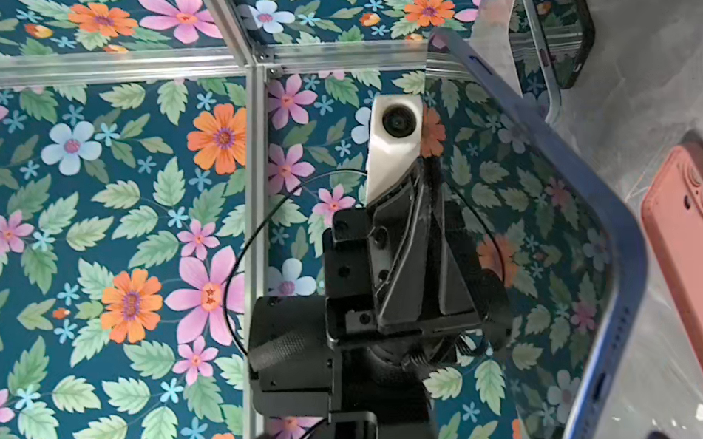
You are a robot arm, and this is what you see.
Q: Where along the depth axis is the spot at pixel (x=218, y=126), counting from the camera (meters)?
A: 0.925m, roughly.
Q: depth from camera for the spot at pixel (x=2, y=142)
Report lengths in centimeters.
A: I'd estimate 94.2cm.
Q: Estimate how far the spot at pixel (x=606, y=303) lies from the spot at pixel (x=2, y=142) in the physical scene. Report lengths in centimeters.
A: About 105.3cm.
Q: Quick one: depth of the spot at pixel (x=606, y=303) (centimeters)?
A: Its depth is about 8.9cm.
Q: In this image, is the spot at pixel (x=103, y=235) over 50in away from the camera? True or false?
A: False
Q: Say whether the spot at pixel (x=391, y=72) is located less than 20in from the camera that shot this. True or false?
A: False
